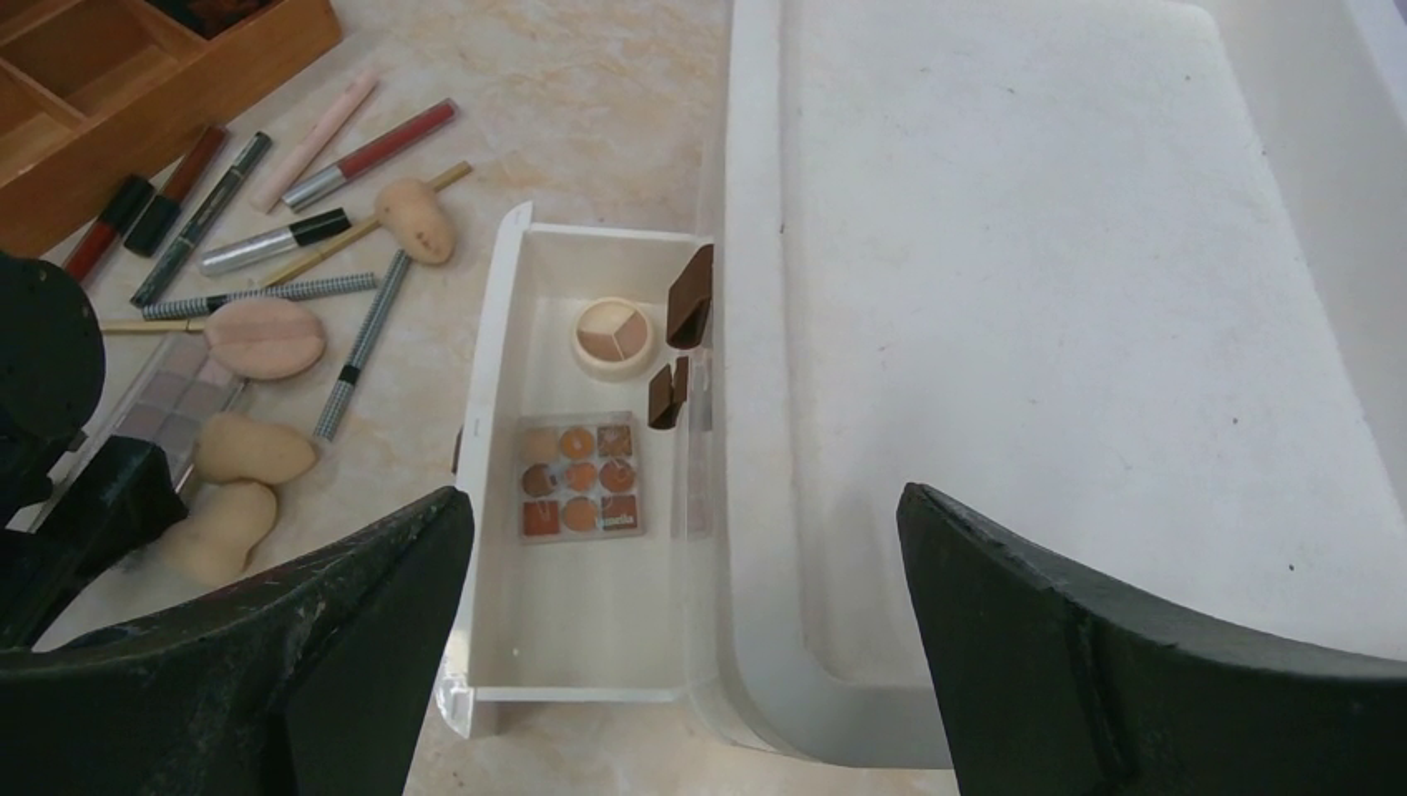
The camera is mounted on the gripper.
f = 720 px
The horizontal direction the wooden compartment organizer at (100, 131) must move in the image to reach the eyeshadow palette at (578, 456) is right.
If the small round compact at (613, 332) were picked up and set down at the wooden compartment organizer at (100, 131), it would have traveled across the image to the left.
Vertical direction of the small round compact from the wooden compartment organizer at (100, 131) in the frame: down
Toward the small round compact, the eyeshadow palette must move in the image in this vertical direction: up.
